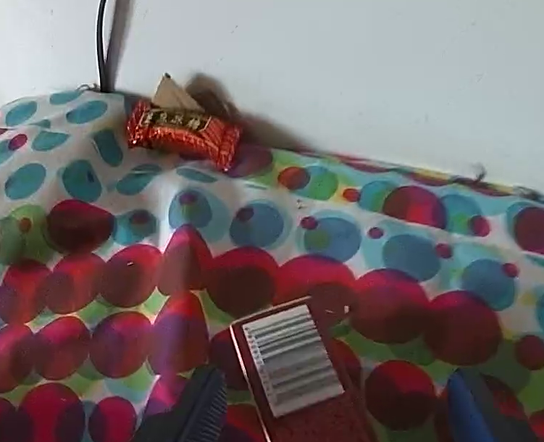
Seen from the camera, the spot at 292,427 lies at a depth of 11.4 cm.
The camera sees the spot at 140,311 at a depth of 17.9 cm.
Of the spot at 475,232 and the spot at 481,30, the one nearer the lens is the spot at 481,30.
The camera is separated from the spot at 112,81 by 26.4 cm.
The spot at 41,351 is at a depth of 17.2 cm.
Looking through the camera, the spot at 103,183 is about 22.8 cm away.
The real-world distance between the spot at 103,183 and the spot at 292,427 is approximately 16.8 cm.
